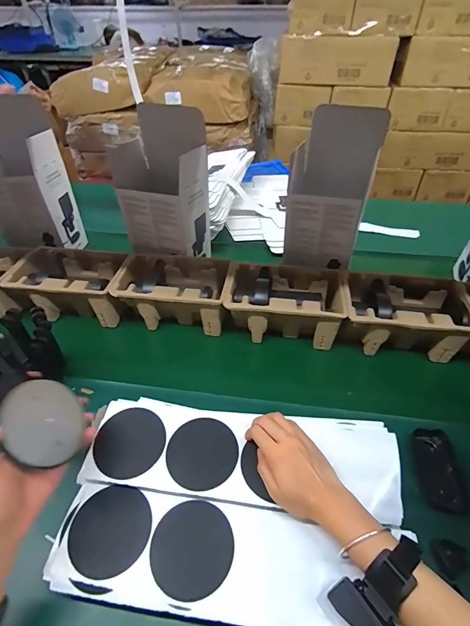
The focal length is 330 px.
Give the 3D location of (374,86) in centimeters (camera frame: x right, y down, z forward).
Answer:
(63.1, -102.0, 149.1)

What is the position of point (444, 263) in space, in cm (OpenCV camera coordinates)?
(56.8, -13.4, 89.8)

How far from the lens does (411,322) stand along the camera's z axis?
57.6cm

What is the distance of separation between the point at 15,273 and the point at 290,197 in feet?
1.935

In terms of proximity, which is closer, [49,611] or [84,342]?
[49,611]

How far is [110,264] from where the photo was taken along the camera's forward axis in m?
0.716

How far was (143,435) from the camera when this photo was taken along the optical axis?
461mm

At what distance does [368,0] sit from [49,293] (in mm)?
1652

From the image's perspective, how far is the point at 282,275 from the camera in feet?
2.279

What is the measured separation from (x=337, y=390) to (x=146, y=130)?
0.651 meters

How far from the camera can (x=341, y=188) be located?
0.697 m

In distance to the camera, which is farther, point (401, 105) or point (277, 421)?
point (401, 105)

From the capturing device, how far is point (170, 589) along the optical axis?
36.1cm

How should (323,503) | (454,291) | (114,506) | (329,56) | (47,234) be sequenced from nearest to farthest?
(323,503) → (114,506) → (454,291) → (47,234) → (329,56)

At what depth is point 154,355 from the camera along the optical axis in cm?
69.8

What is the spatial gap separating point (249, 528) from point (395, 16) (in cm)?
184.4

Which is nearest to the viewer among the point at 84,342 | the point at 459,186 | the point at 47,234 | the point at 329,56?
the point at 84,342

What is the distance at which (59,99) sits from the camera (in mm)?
1784

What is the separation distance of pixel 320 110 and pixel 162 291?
47.8 centimetres

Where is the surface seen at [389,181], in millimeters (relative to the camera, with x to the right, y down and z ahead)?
(806, -686, 1730)

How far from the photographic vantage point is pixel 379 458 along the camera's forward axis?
17.36 inches

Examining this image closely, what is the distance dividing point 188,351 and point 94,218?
61.8 cm

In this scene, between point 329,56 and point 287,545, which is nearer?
point 287,545
